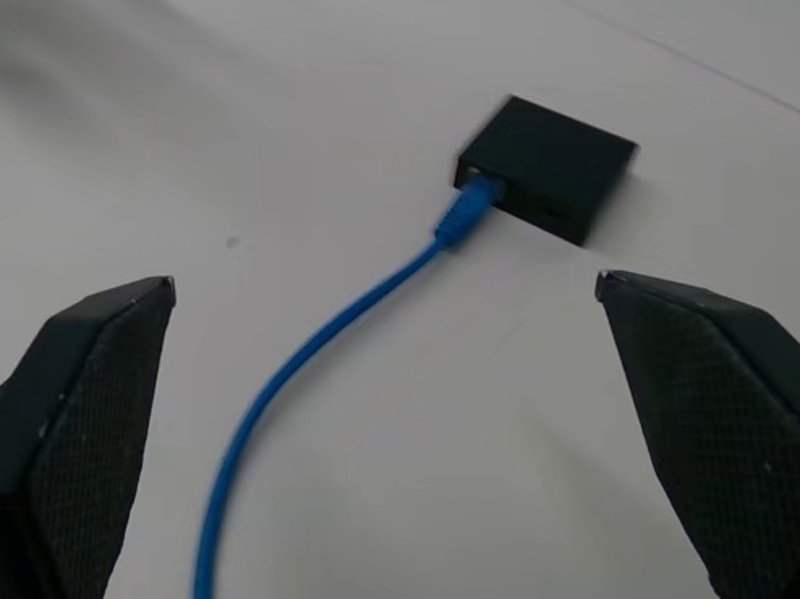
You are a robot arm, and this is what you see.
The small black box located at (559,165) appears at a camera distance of 21.6 cm.
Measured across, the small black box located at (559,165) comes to 4.8 cm.
